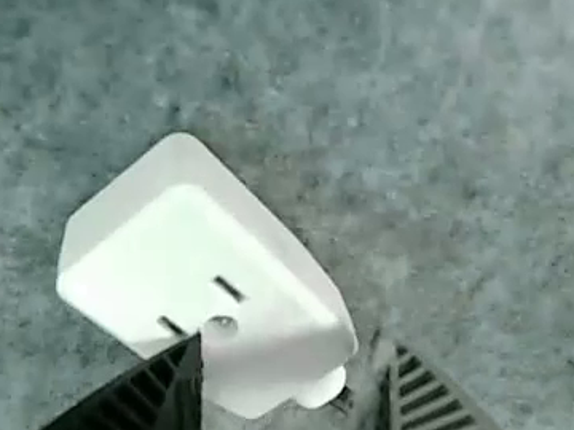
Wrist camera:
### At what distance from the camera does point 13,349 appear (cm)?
The depth is 12.6cm.

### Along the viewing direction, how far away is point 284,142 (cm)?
It's roughly 11.6cm from the lens.

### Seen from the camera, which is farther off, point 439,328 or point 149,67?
It's point 439,328.

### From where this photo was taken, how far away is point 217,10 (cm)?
Looks like 10.3cm.

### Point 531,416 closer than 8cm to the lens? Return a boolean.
False

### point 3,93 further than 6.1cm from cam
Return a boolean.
True

